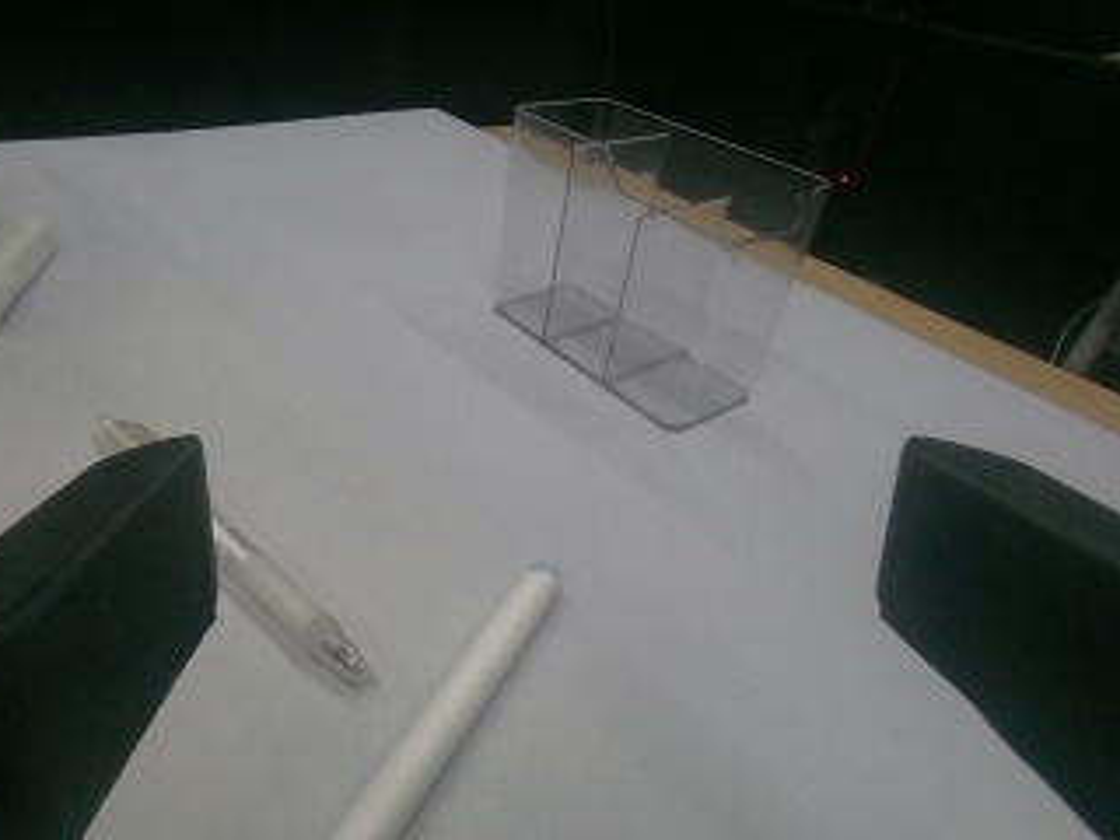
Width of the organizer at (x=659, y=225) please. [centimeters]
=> 13.2 centimeters
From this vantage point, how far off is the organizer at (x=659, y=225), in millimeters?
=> 293 millimeters
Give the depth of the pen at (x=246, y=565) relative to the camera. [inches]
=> 9.3 inches
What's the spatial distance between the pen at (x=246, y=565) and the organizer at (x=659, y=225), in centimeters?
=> 19.5 centimeters
